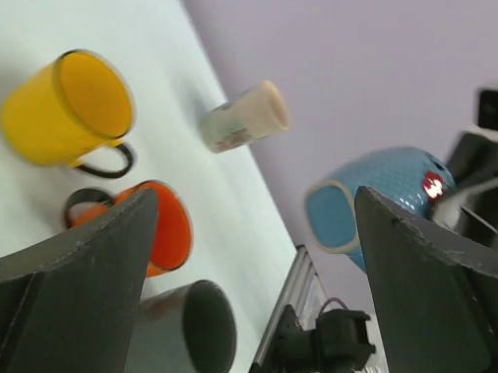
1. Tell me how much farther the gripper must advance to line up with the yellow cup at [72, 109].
149 millimeters
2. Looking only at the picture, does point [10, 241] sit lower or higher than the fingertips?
Lower
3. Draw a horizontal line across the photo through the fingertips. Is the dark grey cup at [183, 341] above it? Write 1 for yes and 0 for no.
0
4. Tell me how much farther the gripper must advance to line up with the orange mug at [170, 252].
85 millimeters
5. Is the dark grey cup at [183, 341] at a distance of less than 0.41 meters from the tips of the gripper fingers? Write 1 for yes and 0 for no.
1
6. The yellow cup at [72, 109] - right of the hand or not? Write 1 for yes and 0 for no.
0
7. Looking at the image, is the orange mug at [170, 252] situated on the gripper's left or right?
Left
